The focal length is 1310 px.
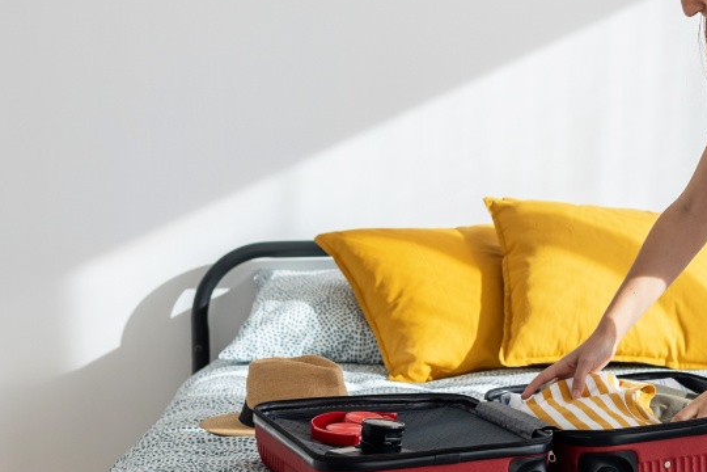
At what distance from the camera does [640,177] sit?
2.86m

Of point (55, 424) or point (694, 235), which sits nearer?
point (694, 235)

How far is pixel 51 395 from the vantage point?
10.00ft

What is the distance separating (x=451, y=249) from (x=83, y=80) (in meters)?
0.92

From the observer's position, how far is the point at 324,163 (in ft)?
9.62

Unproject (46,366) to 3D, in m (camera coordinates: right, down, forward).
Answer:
(-0.68, 0.29, 3.04)

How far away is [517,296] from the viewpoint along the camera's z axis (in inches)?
101

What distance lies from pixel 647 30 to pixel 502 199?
0.52 meters

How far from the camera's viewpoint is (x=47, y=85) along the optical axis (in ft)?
9.75

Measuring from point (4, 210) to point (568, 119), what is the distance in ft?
4.16

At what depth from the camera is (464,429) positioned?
1754 millimetres

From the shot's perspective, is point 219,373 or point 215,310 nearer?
point 219,373

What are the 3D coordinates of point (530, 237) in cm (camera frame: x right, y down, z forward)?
(36, 0, 261)

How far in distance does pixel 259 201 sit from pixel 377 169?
0.27 m

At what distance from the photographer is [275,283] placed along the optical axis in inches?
110

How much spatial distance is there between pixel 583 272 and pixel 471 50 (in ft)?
2.02

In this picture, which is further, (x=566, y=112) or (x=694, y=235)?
(x=566, y=112)

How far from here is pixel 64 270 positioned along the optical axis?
3.01 meters

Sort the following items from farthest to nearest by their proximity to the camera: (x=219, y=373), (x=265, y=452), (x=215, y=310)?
(x=215, y=310), (x=219, y=373), (x=265, y=452)

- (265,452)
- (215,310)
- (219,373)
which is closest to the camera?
(265,452)

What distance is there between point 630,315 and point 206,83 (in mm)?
1299

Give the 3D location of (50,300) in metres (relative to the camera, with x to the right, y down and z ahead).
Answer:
(-0.67, 0.14, 3.02)

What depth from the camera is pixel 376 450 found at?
1595 mm
